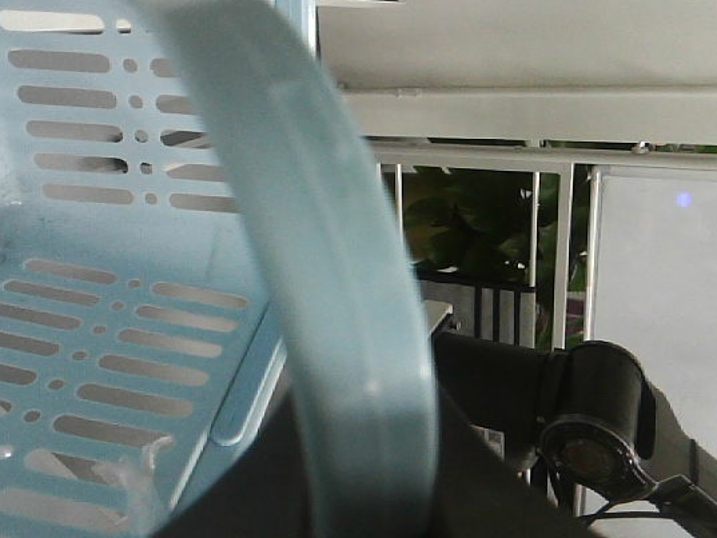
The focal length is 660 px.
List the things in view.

Slotted blue basket, black jointed machine, white panel, metal frame, green leaves

Point (696, 507) — depth?

47.6cm.

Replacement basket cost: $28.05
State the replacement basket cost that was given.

The replacement basket costs $28.05.

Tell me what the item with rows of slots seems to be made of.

Light blue plastic

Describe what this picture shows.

A blurry, curved light blue piece crosses the view in front of a slotted basket, with a black jointed machine, pale framing and some green leaves behind.

